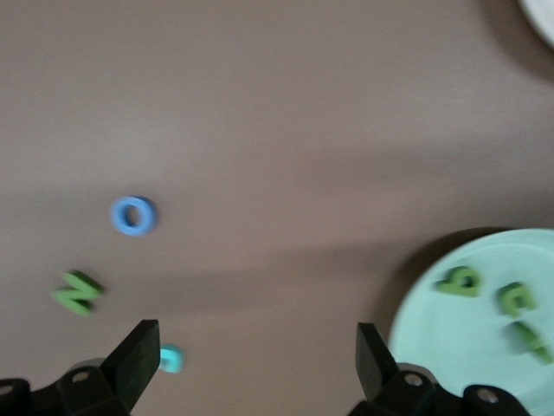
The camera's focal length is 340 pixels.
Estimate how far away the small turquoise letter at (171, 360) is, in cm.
29.0
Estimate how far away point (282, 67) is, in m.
0.254
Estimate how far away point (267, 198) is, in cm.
27.0
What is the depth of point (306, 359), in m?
0.291
